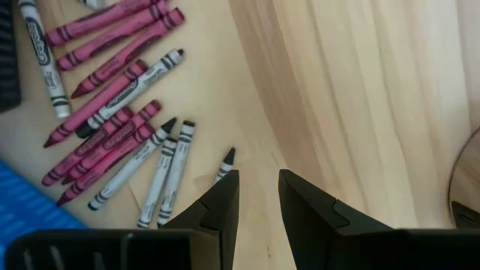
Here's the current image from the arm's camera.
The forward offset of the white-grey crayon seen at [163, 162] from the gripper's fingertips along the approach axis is 5.8 cm.
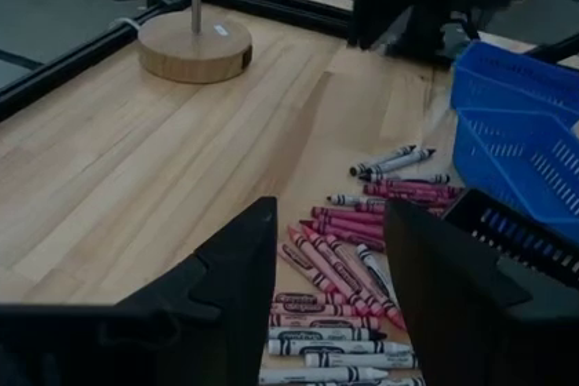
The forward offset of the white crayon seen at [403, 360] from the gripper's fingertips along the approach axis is 12.3 cm.
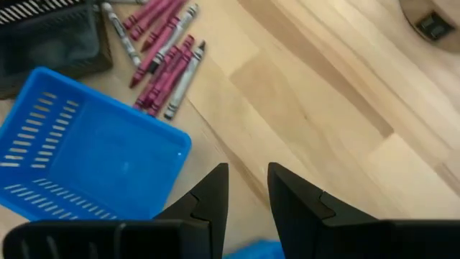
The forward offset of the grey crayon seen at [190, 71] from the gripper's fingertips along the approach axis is 15.3 cm.
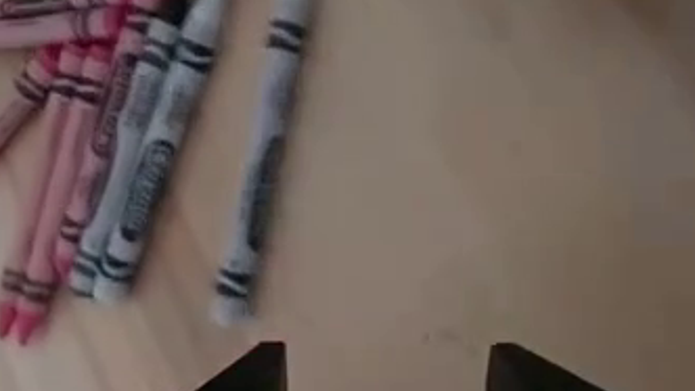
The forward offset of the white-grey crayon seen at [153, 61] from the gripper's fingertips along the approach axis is 8.7 cm.
